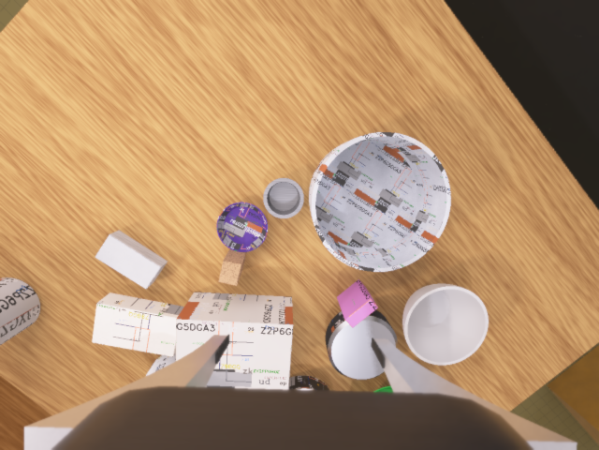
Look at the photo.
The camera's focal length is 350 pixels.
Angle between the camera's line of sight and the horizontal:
79 degrees
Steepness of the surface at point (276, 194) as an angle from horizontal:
1 degree
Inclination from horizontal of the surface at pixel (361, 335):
0 degrees
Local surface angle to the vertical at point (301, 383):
0 degrees
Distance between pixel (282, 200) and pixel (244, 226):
5cm
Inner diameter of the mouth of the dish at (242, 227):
6cm
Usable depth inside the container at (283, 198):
2cm
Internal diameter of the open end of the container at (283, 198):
4cm
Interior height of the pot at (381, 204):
7cm
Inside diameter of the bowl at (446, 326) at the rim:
9cm
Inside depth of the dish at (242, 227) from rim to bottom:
1cm
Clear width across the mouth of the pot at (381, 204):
13cm
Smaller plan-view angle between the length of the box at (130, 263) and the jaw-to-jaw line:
35 degrees
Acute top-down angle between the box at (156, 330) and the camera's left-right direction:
13 degrees
